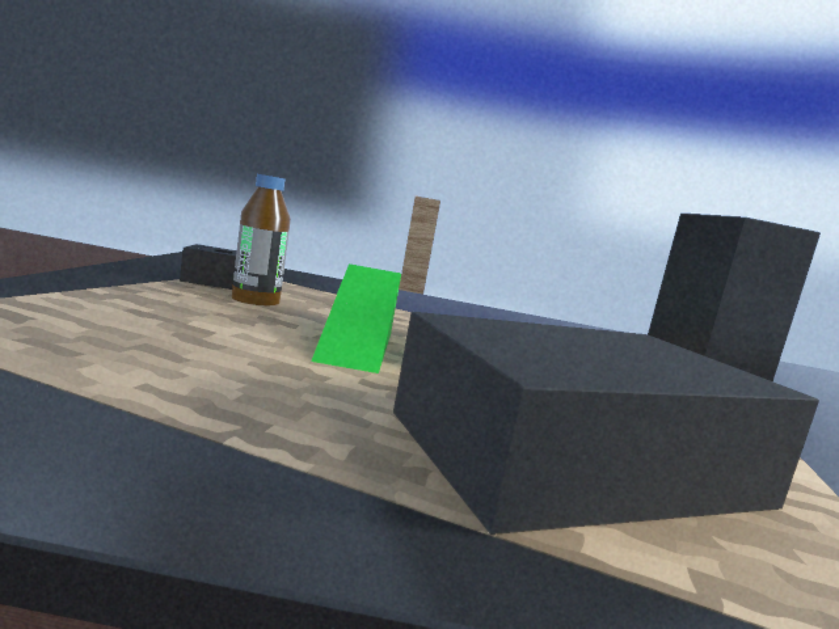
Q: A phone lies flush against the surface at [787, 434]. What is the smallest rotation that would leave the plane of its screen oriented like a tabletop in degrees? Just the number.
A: 90
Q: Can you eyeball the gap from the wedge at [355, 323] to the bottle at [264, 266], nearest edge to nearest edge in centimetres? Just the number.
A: 9
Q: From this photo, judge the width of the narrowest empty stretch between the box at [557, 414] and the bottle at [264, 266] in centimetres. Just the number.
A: 29
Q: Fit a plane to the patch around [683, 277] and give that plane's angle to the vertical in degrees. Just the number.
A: 0
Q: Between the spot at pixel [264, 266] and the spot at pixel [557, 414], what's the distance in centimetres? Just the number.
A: 43
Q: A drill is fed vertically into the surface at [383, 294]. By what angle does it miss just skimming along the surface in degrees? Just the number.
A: 65
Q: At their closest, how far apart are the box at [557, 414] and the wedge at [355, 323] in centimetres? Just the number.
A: 8
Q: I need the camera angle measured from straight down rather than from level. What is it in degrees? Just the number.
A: 79
